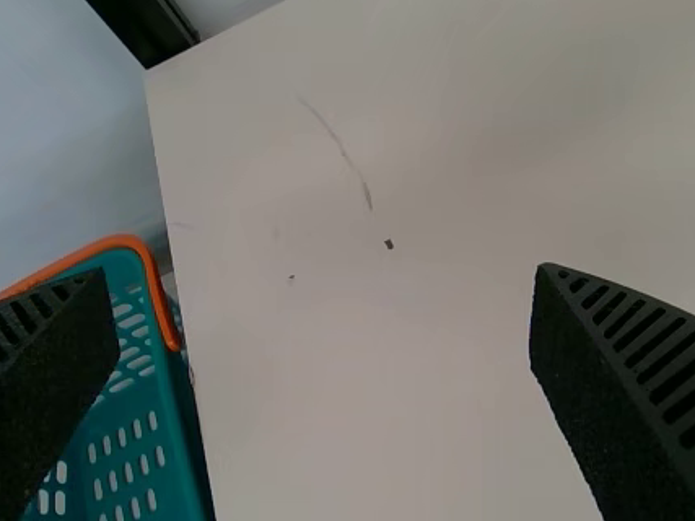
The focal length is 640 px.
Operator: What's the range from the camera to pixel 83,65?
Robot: 20.1in
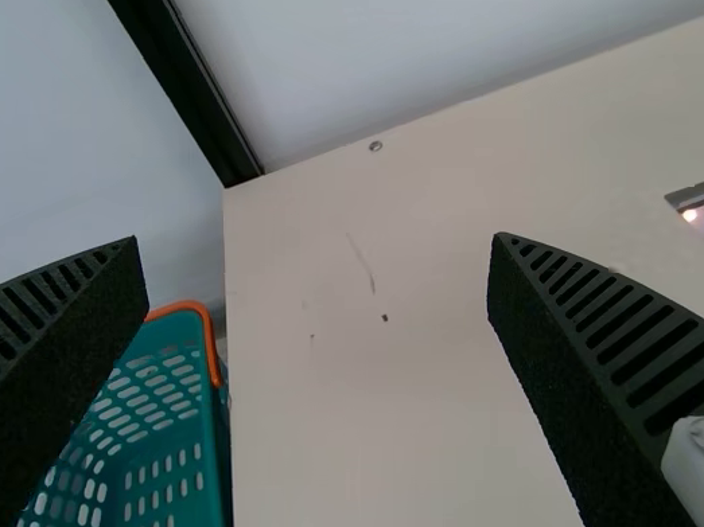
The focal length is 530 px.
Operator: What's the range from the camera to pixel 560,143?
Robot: 18.0in
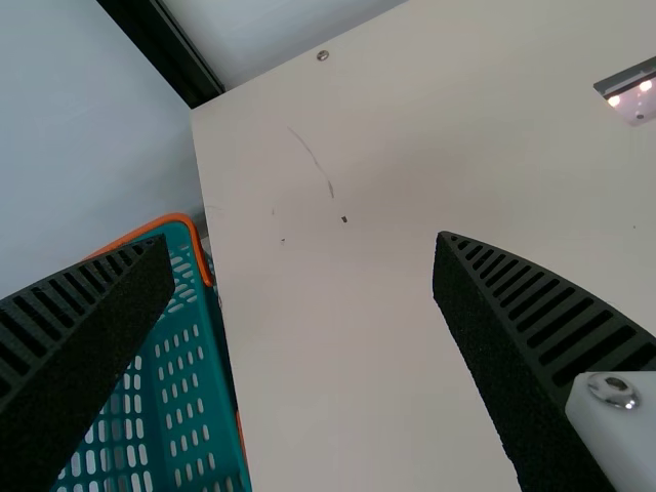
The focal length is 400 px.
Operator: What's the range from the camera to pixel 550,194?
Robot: 11.8in
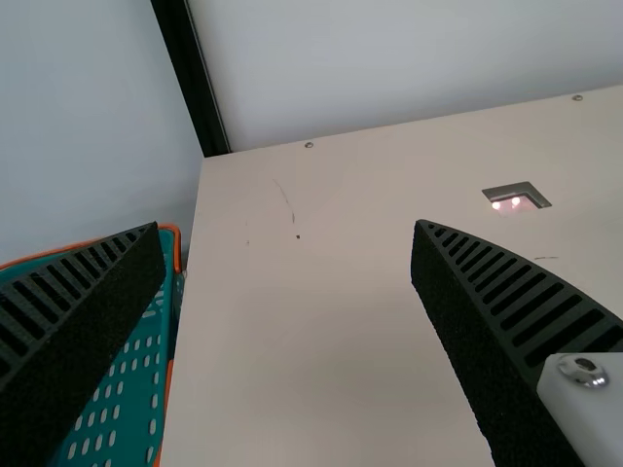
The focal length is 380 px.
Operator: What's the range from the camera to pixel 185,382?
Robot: 12.6in
